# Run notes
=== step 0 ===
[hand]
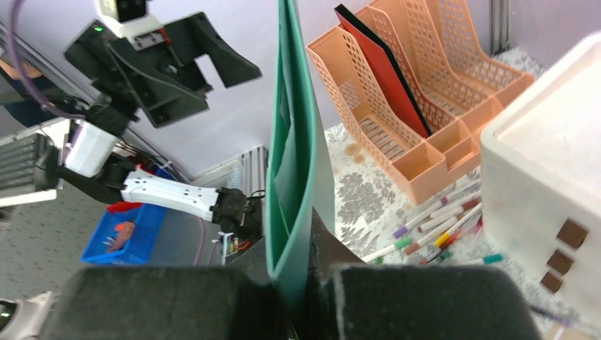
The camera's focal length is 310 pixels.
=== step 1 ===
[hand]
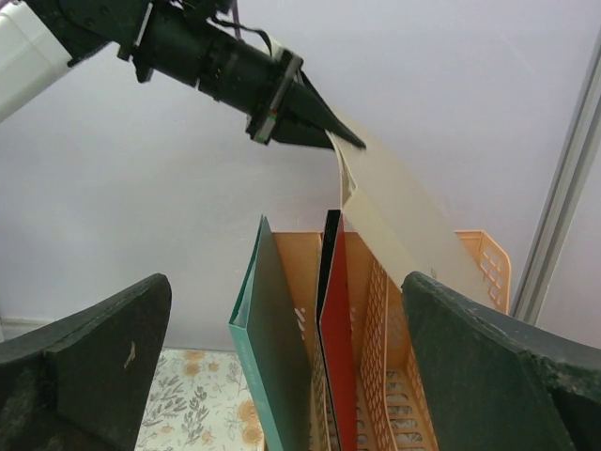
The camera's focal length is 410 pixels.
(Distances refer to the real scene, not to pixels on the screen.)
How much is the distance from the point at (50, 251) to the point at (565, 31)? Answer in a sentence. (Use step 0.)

The segment joining the point at (50, 251) and the point at (565, 31) has a length of 270 centimeters.

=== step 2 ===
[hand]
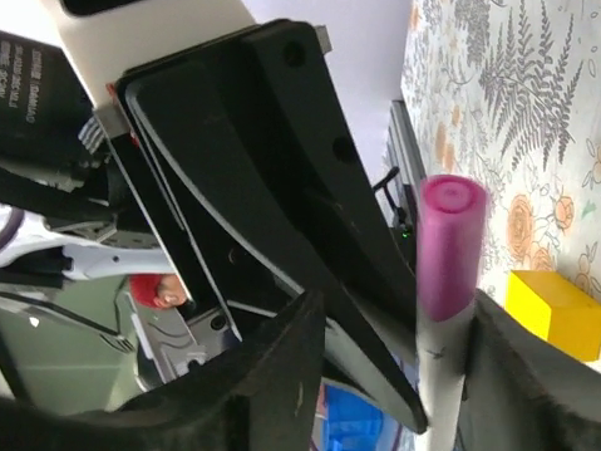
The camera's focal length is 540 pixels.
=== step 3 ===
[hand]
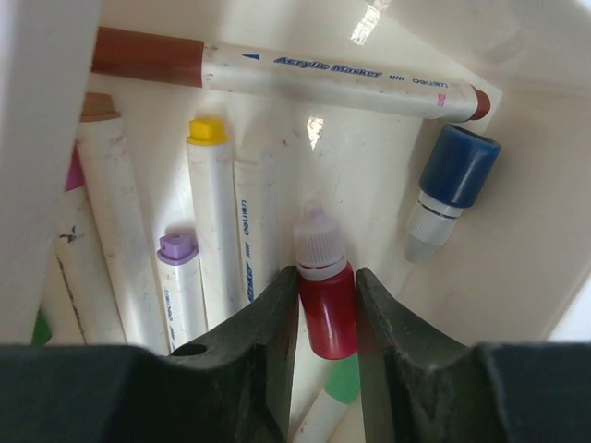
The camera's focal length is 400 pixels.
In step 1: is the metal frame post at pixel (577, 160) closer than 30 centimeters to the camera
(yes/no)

no

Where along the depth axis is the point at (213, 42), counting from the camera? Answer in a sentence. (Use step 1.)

The z-distance from the camera to the point at (213, 42) is 34 centimeters.

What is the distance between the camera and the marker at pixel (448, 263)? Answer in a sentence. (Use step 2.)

The distance between the camera and the marker at pixel (448, 263) comes out to 10 centimeters.

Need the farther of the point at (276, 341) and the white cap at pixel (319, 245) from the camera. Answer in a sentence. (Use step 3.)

Comparing how far the point at (276, 341) and the white cap at pixel (319, 245) are from the camera, the farther is the white cap at pixel (319, 245).

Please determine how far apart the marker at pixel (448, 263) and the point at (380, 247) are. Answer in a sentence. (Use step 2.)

The point at (380, 247) lies at a distance from the marker at pixel (448, 263) of about 6 centimeters.

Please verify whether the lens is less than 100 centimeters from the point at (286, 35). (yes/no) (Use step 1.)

yes

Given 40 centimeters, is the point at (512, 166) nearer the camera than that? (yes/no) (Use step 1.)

no

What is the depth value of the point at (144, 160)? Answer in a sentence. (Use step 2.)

The photo places the point at (144, 160) at a depth of 18 centimeters.

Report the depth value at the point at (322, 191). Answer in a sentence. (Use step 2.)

The camera depth at the point at (322, 191) is 17 centimeters.

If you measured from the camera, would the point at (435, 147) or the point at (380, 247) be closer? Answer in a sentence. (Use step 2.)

The nearer to the camera, of the point at (435, 147) and the point at (380, 247), is the point at (380, 247).

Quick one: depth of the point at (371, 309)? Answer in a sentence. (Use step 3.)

Measured from the camera, the point at (371, 309) is 10 centimeters away.

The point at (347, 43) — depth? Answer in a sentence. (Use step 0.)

The camera is separated from the point at (347, 43) by 67 centimeters.

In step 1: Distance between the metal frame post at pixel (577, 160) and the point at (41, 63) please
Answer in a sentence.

The estimated distance from the point at (41, 63) to the metal frame post at pixel (577, 160) is 65 centimeters.

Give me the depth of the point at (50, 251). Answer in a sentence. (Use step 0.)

As far as I can tell, the point at (50, 251) is 199 centimeters from the camera.

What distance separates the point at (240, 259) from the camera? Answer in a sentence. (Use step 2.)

The distance between the camera and the point at (240, 259) comes out to 19 centimeters.

